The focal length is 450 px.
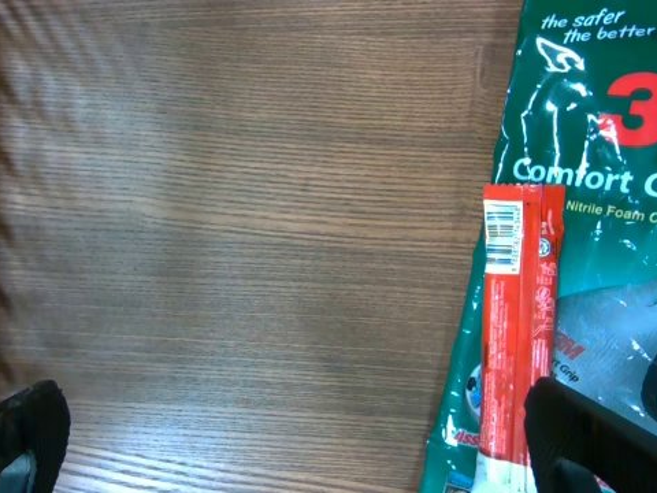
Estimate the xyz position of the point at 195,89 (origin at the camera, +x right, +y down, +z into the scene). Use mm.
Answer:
(-66, -78, 216)

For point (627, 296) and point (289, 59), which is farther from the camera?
point (289, 59)

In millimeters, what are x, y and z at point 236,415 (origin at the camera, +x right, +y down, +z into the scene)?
(-48, 87, 225)

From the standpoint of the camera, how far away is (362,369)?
22.2cm

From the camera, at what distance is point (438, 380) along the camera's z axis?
0.22 m

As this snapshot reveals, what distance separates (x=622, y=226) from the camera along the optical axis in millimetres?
191

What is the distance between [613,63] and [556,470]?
17.6 centimetres

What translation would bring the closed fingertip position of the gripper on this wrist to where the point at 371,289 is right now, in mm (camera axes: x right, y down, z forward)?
(28, -13, 125)

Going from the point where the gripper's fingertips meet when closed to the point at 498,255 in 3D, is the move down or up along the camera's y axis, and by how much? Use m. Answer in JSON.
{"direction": "up", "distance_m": 0.030}

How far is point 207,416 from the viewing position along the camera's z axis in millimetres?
226

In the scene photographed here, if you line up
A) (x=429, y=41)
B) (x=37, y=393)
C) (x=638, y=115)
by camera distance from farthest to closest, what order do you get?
(x=429, y=41), (x=638, y=115), (x=37, y=393)

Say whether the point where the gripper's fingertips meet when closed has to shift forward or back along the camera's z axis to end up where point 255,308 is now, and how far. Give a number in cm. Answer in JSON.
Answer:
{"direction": "forward", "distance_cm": 12.7}

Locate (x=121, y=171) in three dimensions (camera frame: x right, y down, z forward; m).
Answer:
(-0.106, -0.038, 0.219)

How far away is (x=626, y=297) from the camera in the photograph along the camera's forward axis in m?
0.19

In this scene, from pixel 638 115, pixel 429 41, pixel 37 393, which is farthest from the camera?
pixel 429 41

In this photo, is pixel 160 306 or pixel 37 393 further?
pixel 160 306

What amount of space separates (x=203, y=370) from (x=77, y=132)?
13.8 cm

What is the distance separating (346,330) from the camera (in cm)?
22.1

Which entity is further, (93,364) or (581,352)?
(93,364)

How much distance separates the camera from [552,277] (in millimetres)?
196

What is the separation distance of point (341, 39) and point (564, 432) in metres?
0.19

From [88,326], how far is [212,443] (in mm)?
89

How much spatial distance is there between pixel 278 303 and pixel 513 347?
109 mm

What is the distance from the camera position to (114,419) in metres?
0.23

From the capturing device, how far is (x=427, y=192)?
0.710 feet

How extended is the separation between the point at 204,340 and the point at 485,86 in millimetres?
184

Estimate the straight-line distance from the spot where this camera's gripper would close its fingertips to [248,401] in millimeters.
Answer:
142
